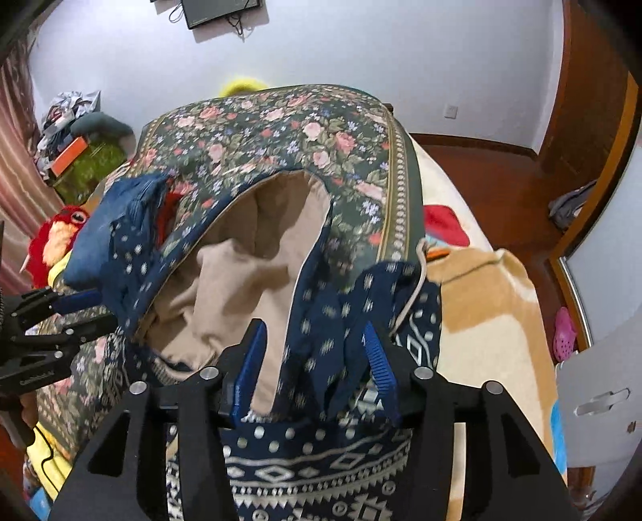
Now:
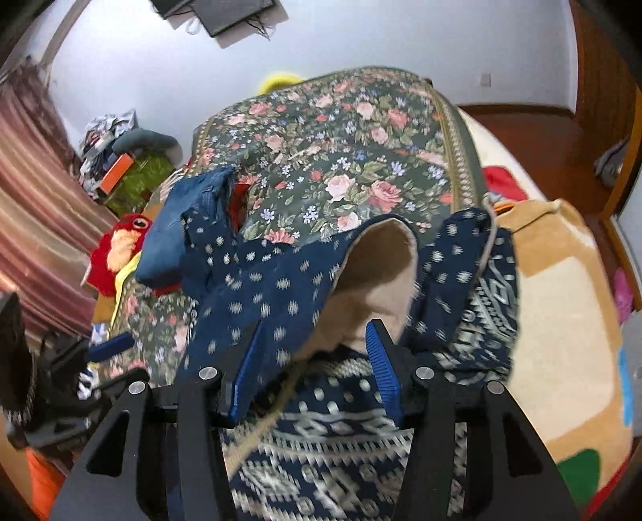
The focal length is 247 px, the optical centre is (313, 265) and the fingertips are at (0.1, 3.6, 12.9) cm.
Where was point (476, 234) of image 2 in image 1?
[394, 291]
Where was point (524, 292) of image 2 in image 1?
[445, 350]
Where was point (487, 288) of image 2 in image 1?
[403, 345]
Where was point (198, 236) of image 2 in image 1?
[122, 245]
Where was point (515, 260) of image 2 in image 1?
[440, 316]
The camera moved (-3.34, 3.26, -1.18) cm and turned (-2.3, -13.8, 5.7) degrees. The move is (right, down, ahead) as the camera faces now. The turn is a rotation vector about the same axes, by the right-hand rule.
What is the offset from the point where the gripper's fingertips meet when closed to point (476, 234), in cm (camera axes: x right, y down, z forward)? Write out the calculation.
Match in image 1: (394, 291)
Lens distortion: too large to triangulate
Estimated depth ~ 19.2 cm
Right of the camera ~ 15.2 cm
Down from the camera ~ -2.9 cm
From the fingertips = (right, down, depth) - fingertips = (15.2, -2.9, 19.2) - (0.1, 3.6, 12.9) = (15.1, -6.5, 6.3) cm
Between the fingers? no
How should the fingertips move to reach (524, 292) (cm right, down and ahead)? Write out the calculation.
Match in image 1: (445, 350)
Lens distortion: too large to triangulate
Estimated depth ~ 18.6 cm
Right of the camera ~ 21.9 cm
Down from the camera ~ 2.8 cm
From the fingertips = (right, down, depth) - fingertips = (21.9, 2.8, 18.6) - (0.1, 3.6, 12.9) = (21.8, -0.8, 5.7) cm
Between the fingers? no
